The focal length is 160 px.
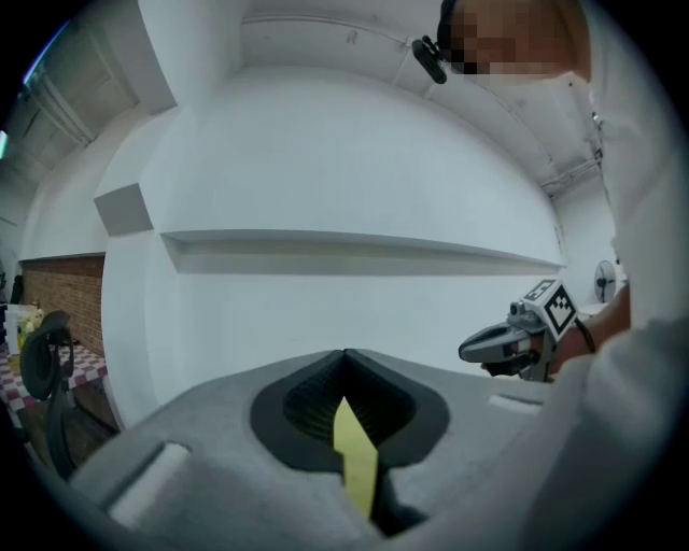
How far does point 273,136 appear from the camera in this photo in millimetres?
627

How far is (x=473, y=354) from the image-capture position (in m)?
0.224

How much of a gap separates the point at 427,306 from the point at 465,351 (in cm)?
64.8

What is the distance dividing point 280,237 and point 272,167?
1.034 ft

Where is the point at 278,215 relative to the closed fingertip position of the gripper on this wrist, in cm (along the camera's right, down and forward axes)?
(-25.5, -27.3, 46.5)

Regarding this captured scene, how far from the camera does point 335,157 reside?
0.675 metres

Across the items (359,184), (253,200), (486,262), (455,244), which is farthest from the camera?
(486,262)

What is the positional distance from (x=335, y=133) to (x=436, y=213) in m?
0.677

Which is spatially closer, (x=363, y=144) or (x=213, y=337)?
(x=213, y=337)

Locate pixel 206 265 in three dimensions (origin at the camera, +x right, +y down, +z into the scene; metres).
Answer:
(-0.641, -0.039, 0.630)

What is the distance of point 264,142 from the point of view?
611 mm

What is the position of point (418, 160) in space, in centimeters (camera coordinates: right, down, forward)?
(43.9, -66.6, 80.0)

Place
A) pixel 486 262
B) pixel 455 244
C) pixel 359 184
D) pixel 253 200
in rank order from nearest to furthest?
1. pixel 253 200
2. pixel 359 184
3. pixel 455 244
4. pixel 486 262

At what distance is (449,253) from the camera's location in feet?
3.006

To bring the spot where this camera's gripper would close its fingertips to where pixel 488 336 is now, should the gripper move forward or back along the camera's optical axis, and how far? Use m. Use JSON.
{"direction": "forward", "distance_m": 0.116}

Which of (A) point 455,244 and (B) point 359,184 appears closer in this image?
(B) point 359,184

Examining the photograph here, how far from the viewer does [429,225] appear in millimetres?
724

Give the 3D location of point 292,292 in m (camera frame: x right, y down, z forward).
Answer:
(-0.227, 0.082, 0.699)

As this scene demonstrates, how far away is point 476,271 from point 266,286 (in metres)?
1.298

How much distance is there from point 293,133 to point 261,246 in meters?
0.596

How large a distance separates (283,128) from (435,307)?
4.148ft

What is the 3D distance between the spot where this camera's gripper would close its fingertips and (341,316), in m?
0.635

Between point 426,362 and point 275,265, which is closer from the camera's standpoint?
point 275,265

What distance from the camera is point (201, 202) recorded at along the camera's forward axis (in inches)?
20.21

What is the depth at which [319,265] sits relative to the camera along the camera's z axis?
0.740m

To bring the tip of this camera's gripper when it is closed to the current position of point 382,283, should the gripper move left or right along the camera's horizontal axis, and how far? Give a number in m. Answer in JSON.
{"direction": "right", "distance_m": 0.185}

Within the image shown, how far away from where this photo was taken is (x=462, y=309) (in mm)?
885
